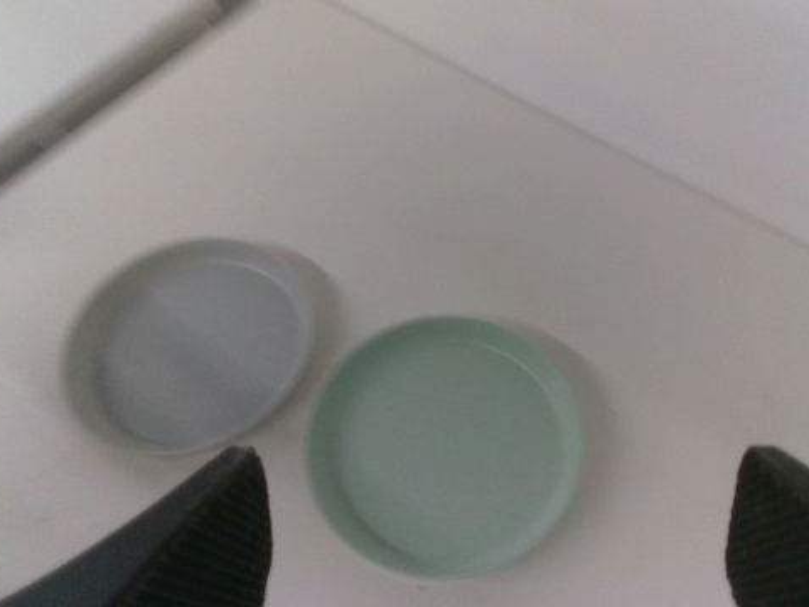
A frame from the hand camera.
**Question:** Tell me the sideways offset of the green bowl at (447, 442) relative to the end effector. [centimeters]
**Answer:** left: 1.4 centimeters

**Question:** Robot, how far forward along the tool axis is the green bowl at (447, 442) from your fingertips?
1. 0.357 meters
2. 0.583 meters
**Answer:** 1

